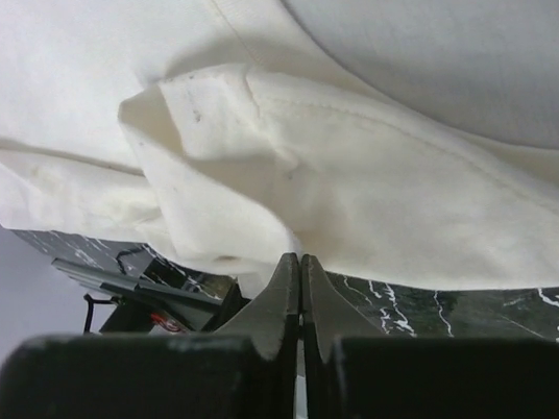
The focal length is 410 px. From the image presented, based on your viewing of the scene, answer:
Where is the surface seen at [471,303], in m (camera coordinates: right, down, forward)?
(0.090, 0.044, 0.186)

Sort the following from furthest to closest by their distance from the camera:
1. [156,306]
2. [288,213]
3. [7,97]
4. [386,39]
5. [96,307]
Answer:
1. [96,307]
2. [156,306]
3. [7,97]
4. [288,213]
5. [386,39]

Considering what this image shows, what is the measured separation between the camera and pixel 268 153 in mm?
148

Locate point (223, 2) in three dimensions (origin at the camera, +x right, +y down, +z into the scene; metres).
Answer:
(-0.016, -0.061, 0.120)

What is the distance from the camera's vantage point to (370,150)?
128 millimetres

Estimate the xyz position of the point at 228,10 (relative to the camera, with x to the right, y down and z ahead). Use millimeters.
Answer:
(-15, -59, 122)

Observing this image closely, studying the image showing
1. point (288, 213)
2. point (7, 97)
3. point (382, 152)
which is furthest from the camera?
point (7, 97)

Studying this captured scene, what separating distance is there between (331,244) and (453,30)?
96mm

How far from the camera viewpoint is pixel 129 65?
0.557ft

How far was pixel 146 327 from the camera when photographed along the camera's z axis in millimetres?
613

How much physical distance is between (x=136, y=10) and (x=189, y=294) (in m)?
0.352

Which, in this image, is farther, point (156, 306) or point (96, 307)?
point (96, 307)

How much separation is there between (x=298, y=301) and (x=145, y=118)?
0.103 m

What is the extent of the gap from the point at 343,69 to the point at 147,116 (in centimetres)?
8.3

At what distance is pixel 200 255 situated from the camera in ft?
0.714

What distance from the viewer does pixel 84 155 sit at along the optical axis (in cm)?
27.4

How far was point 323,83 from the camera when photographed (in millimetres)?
118

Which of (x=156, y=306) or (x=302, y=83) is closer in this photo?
(x=302, y=83)

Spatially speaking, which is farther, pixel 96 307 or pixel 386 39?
pixel 96 307

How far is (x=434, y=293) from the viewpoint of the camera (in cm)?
19.5

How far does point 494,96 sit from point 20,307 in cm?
90.0

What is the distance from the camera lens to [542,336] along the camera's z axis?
0.581ft

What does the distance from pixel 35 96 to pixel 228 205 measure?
0.150 m
